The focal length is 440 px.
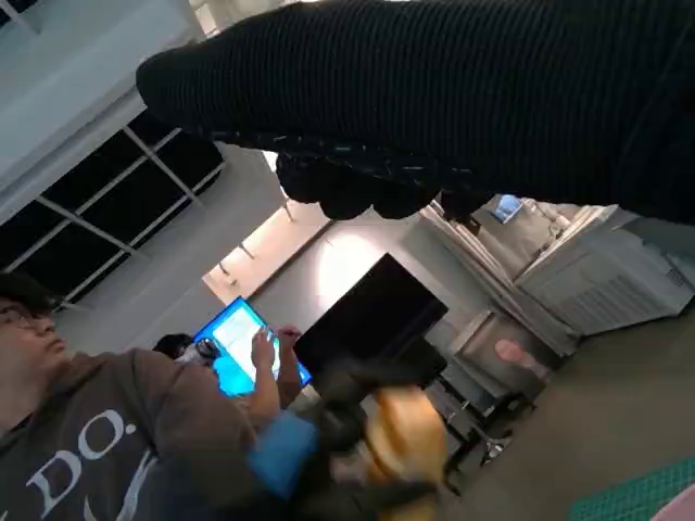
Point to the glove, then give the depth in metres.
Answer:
(456, 98), 0.062 metres

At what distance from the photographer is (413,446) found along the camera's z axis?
29.6 cm

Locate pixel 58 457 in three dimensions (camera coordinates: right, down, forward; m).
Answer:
(-0.339, 0.234, 0.512)

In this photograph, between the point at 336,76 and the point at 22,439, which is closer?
the point at 336,76

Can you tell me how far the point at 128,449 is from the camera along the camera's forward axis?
0.512m

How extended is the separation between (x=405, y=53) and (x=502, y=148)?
0.77 inches

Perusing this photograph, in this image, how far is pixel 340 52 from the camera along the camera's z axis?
6.6 cm

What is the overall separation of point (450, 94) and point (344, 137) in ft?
0.058

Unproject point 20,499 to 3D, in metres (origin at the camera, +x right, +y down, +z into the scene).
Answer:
(-0.369, 0.273, 0.495)

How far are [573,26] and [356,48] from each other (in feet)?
0.096

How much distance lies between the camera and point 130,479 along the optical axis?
495 millimetres

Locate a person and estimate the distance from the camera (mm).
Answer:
[99, 435], 524 mm

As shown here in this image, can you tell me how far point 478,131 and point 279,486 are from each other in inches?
11.93

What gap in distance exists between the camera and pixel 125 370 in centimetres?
59.4

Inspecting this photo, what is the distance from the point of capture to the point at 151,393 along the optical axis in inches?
21.95

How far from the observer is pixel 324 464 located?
31.1cm

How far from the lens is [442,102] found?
0.063 metres

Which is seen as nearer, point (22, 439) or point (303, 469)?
point (303, 469)

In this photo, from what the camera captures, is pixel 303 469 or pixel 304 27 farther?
pixel 303 469
